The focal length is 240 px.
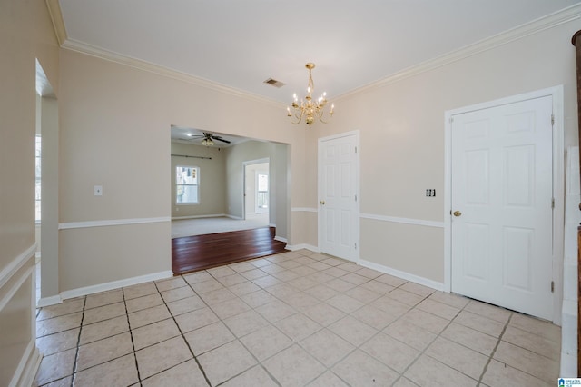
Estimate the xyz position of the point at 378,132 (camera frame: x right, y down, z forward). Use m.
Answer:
(1.36, -0.95, 3.67)

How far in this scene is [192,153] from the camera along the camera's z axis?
9320 millimetres

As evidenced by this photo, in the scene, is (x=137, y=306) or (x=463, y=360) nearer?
(x=463, y=360)

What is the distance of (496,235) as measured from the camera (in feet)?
8.60

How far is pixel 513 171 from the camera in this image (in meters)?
2.50

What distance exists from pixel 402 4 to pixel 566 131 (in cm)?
193

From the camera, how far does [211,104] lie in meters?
3.75

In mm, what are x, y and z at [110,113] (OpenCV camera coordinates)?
(-2246, -1001, 2939)

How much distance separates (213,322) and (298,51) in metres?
3.12

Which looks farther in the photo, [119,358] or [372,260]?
[372,260]

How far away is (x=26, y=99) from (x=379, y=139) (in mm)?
3753

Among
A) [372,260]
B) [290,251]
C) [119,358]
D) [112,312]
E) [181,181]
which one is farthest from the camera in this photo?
[181,181]

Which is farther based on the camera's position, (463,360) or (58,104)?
(58,104)

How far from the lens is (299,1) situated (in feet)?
6.90

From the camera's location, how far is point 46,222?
8.37 ft

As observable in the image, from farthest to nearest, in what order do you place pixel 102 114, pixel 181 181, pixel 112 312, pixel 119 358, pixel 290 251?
pixel 181 181 > pixel 290 251 > pixel 102 114 > pixel 112 312 > pixel 119 358

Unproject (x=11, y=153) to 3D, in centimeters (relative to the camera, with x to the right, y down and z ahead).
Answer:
(-155, -22, 131)

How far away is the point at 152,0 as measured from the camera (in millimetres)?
2102

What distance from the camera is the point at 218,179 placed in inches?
396

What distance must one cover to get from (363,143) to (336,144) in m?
0.58

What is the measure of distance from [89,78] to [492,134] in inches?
185

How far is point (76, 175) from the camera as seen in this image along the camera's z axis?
2.75m

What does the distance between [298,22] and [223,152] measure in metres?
8.36
